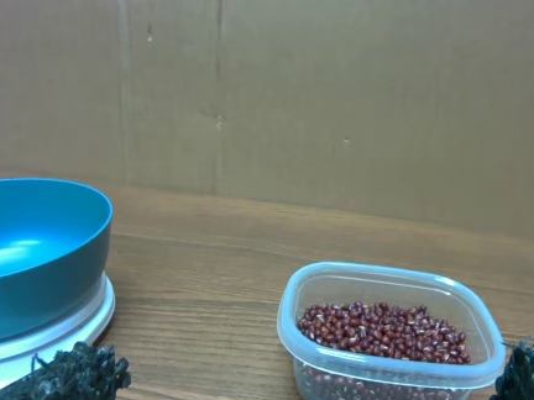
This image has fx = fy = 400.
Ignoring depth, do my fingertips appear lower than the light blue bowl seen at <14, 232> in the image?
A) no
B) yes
B
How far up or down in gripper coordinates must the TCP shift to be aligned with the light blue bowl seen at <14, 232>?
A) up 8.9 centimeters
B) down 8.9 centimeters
B
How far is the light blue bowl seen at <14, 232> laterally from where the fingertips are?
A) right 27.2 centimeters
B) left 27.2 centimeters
B
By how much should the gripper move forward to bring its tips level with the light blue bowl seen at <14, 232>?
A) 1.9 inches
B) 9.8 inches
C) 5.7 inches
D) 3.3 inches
B
